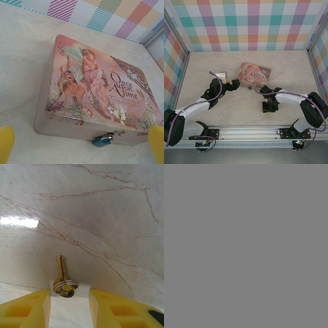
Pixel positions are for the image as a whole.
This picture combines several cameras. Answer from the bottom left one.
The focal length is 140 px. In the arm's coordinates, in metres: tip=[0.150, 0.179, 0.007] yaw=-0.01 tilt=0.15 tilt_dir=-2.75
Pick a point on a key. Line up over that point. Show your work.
Key: at (60, 272)
Spot straight below the gripper: (69, 296)
Offset right in the image ≈ -0.005 m
Offset up in the image ≈ 0.020 m
Image right, in the arm's axes = (cos(yaw), sin(yaw)) = (cos(-0.01), sin(-0.01)) = (1.000, -0.010)
Image up, in the arm's axes = (-sin(yaw), cos(yaw)) = (0.010, 1.000)
Move = offset right · image right + offset up · image up = -0.005 · (1.000, -0.010) + 0.020 · (0.010, 1.000) = (-0.005, 0.020) m
New position = tip + move = (0.150, 0.179) + (-0.005, 0.020) = (0.145, 0.199) m
Distance to move = √((-0.005)² + 0.020²) = 0.021 m
Lined up before moving (within 0.02 m)? 0.021 ≥ 0.02, so no
